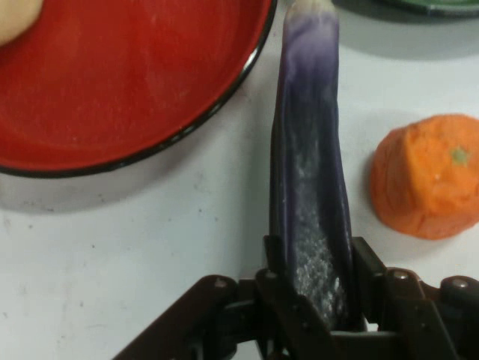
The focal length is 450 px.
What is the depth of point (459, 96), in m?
0.27
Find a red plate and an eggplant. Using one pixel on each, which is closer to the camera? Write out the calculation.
Red plate: at (108, 80), depth ≈ 29.2 cm
Eggplant: at (308, 198), depth ≈ 18.3 cm
Comparison: 18.3 < 29.2
Closer to the camera: eggplant
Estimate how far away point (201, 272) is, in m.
0.26
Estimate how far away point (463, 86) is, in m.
0.27
